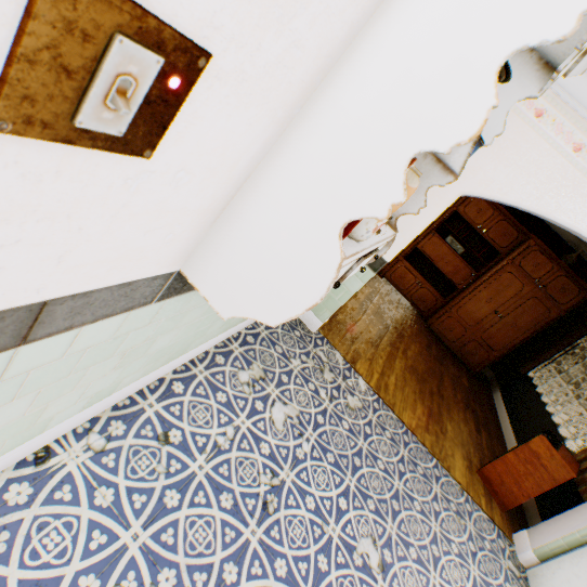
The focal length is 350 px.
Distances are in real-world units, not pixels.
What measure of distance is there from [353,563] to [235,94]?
2.62 m

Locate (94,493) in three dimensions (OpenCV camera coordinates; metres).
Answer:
(-0.86, 0.86, 1.61)

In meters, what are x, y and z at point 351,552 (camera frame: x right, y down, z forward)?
(0.37, 1.63, 2.26)

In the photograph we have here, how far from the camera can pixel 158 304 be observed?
1.26m

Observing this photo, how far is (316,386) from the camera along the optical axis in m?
3.20

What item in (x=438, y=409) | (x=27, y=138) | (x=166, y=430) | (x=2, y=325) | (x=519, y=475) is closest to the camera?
(x=27, y=138)

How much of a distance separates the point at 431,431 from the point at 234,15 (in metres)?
4.46

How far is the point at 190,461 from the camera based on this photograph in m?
1.98

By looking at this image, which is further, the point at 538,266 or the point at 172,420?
the point at 538,266

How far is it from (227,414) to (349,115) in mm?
2037

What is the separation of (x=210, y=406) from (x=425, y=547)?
2014 mm

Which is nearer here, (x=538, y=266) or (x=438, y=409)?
(x=438, y=409)

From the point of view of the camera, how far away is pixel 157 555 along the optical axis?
1613mm

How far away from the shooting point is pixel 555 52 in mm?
1442

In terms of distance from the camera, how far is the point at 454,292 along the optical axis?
272 inches

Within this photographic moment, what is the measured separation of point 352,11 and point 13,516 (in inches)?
77.8

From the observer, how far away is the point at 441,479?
353 centimetres

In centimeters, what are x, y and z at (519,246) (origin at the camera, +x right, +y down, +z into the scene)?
(425, -90, 622)

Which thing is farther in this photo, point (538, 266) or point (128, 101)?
point (538, 266)

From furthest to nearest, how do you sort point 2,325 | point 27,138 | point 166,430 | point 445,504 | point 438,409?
1. point 438,409
2. point 445,504
3. point 166,430
4. point 2,325
5. point 27,138

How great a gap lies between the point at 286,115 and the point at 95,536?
177 centimetres

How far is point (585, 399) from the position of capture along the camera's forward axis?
198 inches

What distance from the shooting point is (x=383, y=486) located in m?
2.88
